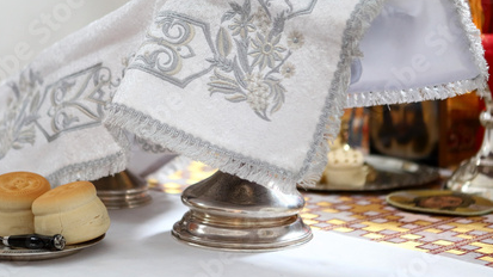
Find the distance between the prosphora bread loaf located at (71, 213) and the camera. Estimated at 0.952 m.
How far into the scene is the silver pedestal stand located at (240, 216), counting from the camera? Its depth is about 0.992 m.
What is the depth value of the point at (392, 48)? Looks like 1.021 m.
